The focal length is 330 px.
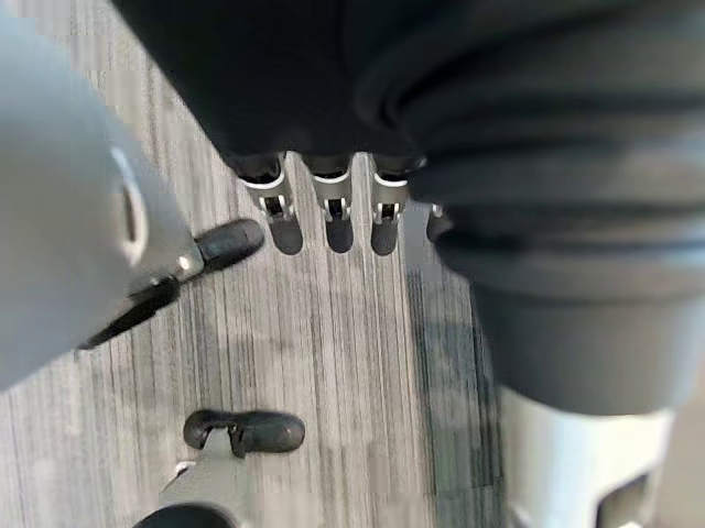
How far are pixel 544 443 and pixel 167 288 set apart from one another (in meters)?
0.32

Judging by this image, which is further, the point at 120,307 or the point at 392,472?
the point at 392,472

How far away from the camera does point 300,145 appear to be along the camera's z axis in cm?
8.4

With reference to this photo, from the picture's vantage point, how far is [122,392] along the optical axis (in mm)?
523

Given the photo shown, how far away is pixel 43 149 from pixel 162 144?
503mm

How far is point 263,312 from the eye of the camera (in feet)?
1.85

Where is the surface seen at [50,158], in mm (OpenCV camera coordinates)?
(-110, -41, 118)

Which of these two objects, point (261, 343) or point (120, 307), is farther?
point (261, 343)

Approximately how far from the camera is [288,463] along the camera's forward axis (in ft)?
1.85

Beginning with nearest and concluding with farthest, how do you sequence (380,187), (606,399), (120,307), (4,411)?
(606,399) → (380,187) → (120,307) → (4,411)

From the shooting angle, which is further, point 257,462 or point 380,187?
point 257,462

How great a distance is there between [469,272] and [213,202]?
1.863 feet

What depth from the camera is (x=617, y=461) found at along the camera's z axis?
6.8 cm

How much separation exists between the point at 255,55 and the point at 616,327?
0.08 m

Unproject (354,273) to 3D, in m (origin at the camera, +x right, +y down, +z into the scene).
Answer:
(-0.013, -0.001, 0.594)

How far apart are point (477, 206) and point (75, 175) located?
0.15 m

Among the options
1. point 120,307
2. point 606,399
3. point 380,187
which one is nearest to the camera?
point 606,399

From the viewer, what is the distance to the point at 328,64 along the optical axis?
61 mm

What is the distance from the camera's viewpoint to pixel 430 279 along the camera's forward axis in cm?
61.9

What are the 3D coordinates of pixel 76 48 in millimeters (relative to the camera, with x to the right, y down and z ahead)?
(-456, -361, 528)

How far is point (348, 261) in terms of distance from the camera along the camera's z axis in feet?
1.95

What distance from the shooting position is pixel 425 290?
617 mm

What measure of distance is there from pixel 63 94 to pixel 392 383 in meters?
0.57
